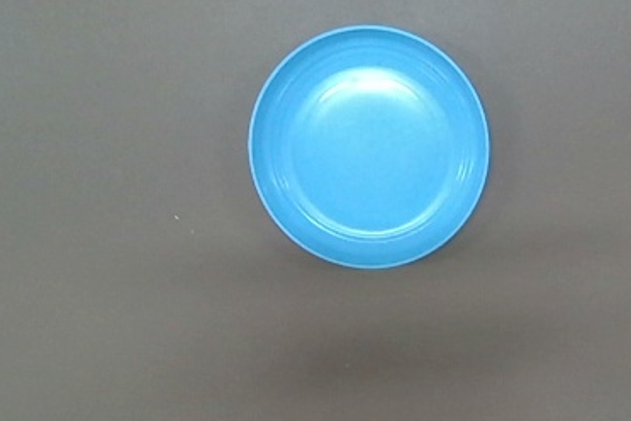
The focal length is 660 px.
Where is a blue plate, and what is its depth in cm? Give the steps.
Pixel: (367, 143)
Edges: (368, 26), (368, 269)
Size in the image = 269 − 26 = 243 px
Physical size ≈ 20.0 cm
Depth = focal length × physical size ÷ size in the image = 660 × 20.0 ÷ 243 = 54.3 cm
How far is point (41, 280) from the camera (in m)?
0.590
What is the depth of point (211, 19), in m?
0.536
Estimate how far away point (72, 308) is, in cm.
59.7
